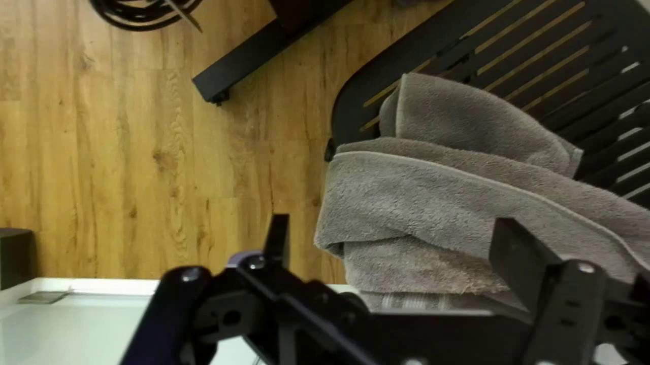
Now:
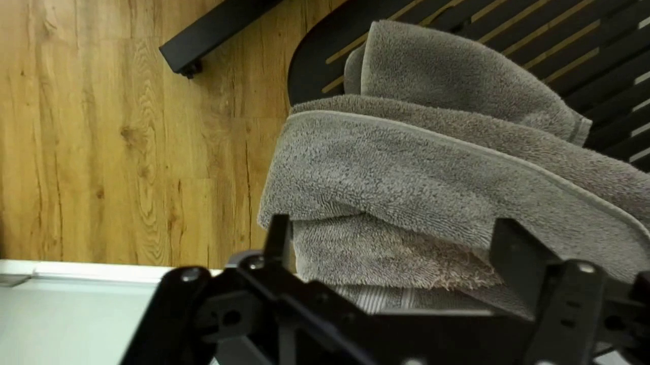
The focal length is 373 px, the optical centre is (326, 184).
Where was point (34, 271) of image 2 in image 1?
[70, 288]
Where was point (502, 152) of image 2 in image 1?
[515, 186]
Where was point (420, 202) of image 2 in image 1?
[455, 227]
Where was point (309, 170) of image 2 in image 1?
[363, 202]
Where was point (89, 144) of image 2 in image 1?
[123, 167]
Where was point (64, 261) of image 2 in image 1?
[98, 278]
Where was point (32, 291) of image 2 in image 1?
[68, 308]
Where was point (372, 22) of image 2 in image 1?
[403, 74]
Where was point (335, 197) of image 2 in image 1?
[387, 224]
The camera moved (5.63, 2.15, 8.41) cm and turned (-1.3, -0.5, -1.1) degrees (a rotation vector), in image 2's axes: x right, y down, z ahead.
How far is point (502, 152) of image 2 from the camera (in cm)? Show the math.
In image 1: (515, 186)
Lens distortion: small
Corrected for the turn = (515, 186) rotated by (1.3, 0.5, 1.1) degrees = (519, 181)
Parallax in y = 181 − 152 = 29 px
Pixels from centre = 181 − 184 = -3 px
Depth = (focal length × move down − pixels from centre × move ahead) / parallax = (373 × 2.15 − (-3) × 8.41) / 29 = (801.95 − (-25.23)) / 29 = 827.18 / 29 = 28.5 cm
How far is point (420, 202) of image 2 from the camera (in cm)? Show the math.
In image 1: (455, 227)
Lens distortion: small
Corrected for the turn = (455, 227) rotated by (1.3, 0.5, 1.1) degrees = (458, 221)
Parallax in x = 458 − 420 = 38 px
Pixels from centre = 458 − 326 = 132 px
Depth = (focal length × move right − pixels from centre × move ahead) / parallax = (373 × 5.63 − 132 × 8.41) / 38 = (2099.99 − 1110.12) / 38 = 989.87 / 38 = 26.0 cm
